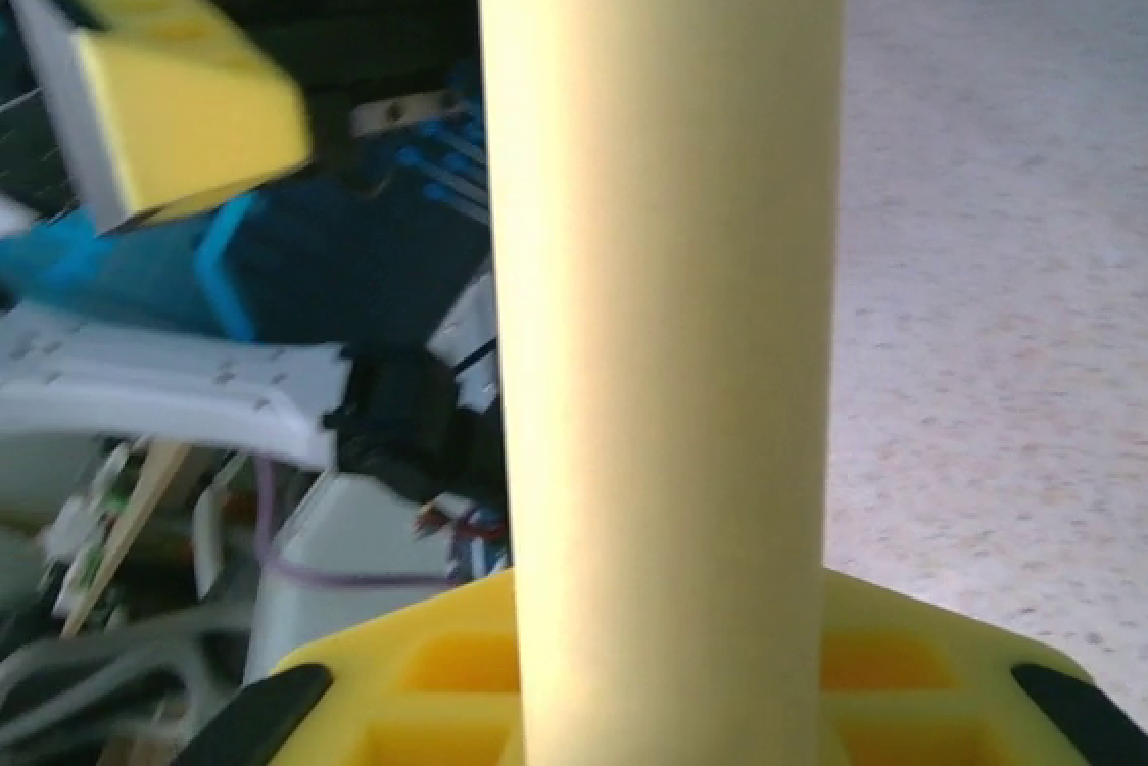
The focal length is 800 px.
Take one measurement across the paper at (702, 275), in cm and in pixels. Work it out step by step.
Real span ≈ 1.9 cm
Endpoints: (497, 275), (832, 275)
Apparent span = 832 − 497 = 335 px
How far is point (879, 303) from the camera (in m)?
0.390
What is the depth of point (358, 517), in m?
0.810
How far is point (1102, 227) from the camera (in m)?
0.314
